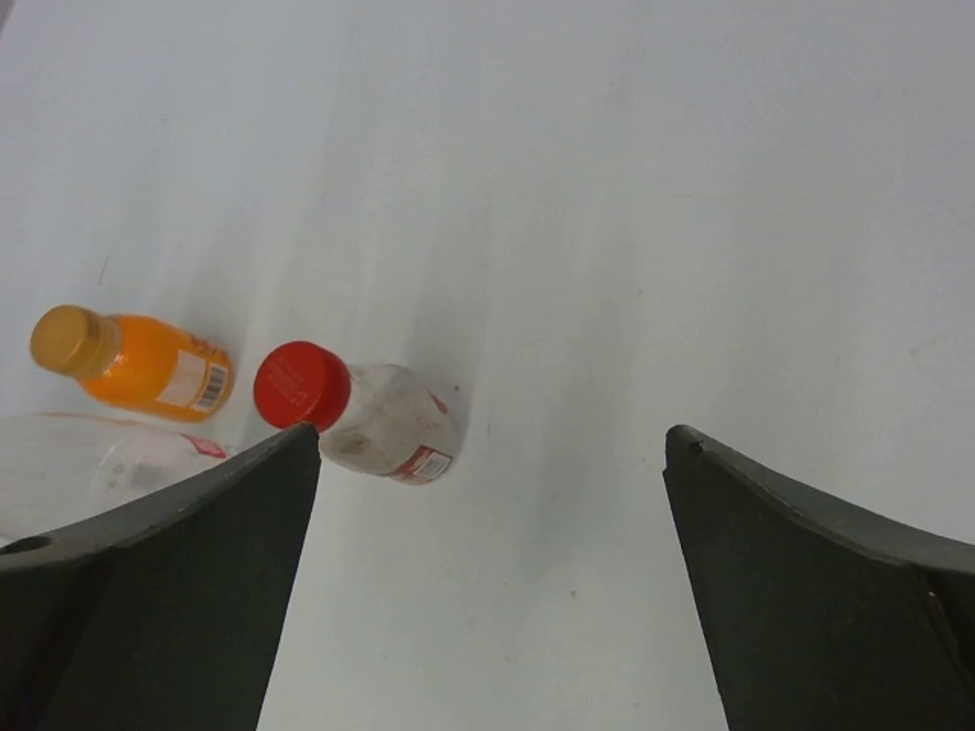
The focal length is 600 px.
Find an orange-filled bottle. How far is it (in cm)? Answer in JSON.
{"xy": [137, 364], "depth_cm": 35.9}
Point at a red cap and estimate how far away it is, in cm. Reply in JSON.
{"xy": [302, 381], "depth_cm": 25.4}
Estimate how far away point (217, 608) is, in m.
0.096
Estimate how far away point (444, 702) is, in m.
0.345
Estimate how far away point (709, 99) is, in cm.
40.1
